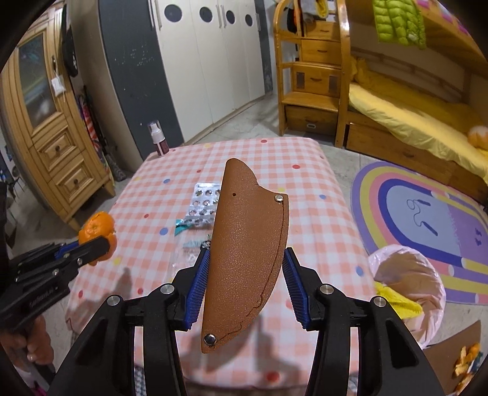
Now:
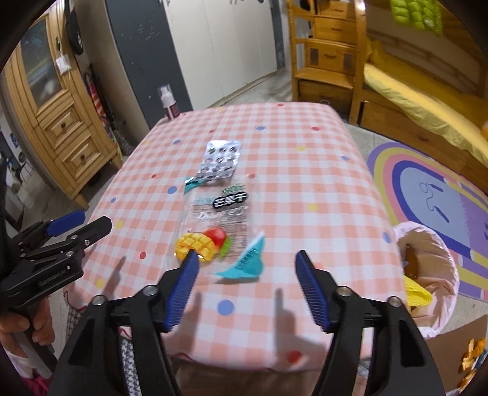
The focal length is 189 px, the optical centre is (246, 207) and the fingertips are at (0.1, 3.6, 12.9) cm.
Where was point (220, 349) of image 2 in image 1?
[211, 371]
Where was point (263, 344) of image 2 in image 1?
[246, 367]
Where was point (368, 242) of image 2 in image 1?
[340, 277]
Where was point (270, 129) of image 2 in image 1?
[254, 168]
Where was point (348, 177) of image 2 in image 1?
[325, 216]
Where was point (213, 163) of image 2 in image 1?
[200, 206]
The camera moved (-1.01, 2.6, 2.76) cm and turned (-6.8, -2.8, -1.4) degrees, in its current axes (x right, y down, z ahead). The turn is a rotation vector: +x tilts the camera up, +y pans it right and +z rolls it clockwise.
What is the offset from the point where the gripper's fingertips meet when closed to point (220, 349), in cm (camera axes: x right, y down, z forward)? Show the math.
Same point in image 1: (211, 371)
Lens distortion: too large to triangulate
Depth ≈ 12.3 cm
Right of the camera ≈ -2.1 cm
Down from the camera ≈ 11.9 cm
Offset = (right, down, depth) - fingertips = (-2.1, 11.9, 12.3) - (0.1, 3.6, 12.9) = (-2.2, 8.3, -0.6) cm
Between the fingers? no
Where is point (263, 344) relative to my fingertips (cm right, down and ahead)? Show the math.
Same point in image 1: (246, 367)
Lens distortion: too large to triangulate
Depth ≈ 12.3 cm
Right of the camera ≈ 1.4 cm
Down from the camera ≈ 11.2 cm
Offset = (right, down, depth) - fingertips = (1.4, 11.2, 12.3) - (0.1, 3.6, 12.9) = (1.3, 7.6, -0.6) cm
Between the fingers? no
